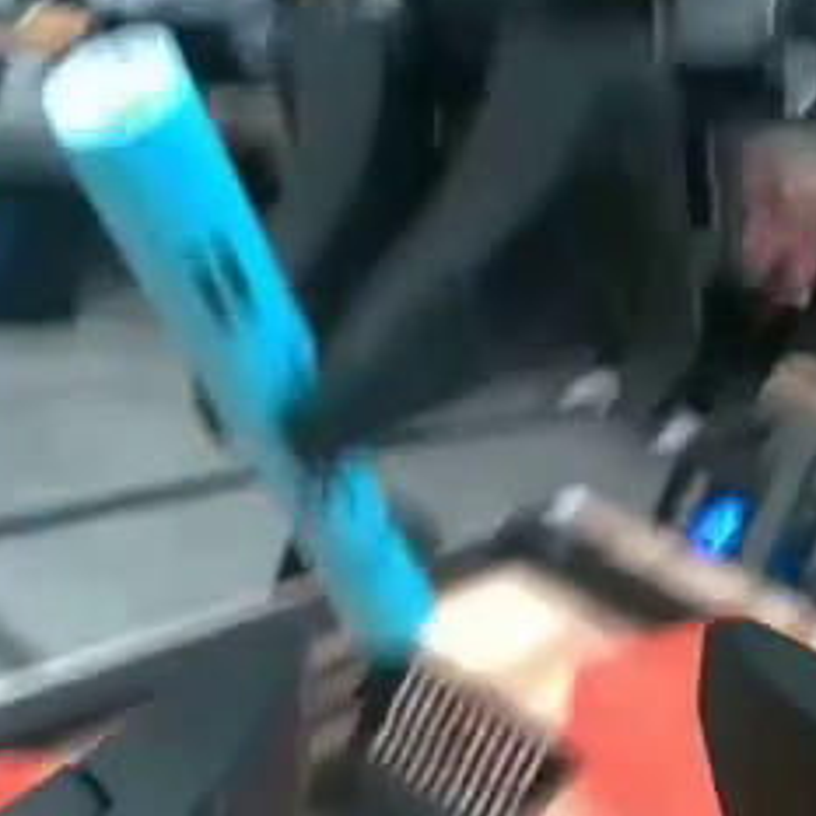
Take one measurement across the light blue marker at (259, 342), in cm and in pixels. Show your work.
Actual size ≈ 1.7 cm
Edges: (196, 373), (303, 322)
Size in the image = sqrt((303 - 196)^2 + (373 - 322)^2) = 119 px
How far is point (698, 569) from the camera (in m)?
0.879
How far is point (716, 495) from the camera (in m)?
2.599
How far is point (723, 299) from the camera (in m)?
0.210
